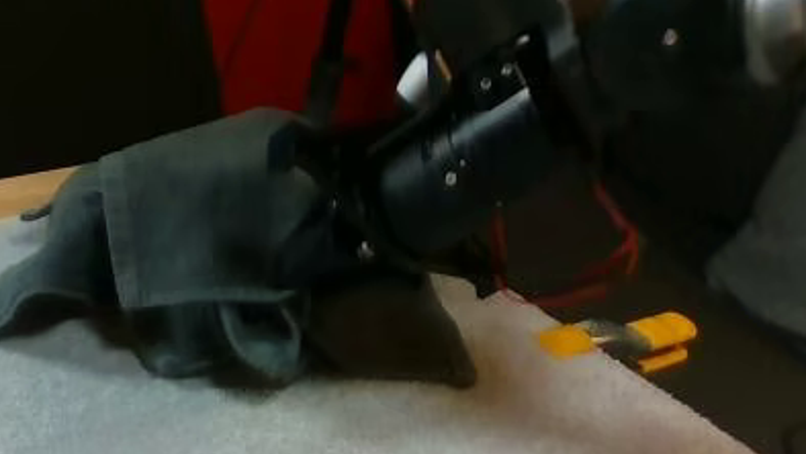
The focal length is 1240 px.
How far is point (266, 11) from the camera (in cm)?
141.1
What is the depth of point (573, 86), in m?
0.551
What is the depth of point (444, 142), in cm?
58.9
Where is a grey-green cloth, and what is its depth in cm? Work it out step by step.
Location: (187, 238)
Edge pixels: (222, 374), (225, 119)
Size in pixels = √((225 - 222)² + (374 - 119)²) = 255 px
Actual size ≈ 15.1 cm
Depth = focal length · actual size / size in pixels = 1240 · 15.1 / 255 = 73.4 cm
